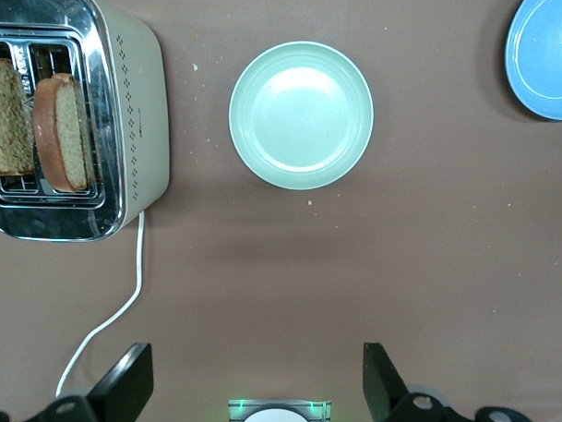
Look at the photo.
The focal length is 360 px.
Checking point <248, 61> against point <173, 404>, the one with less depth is point <248, 61>.
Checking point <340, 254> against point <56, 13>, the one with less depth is point <56, 13>.
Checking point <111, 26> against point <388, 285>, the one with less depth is point <111, 26>.
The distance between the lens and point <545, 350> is 63.6 cm.
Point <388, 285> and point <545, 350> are 32.7 cm apart.
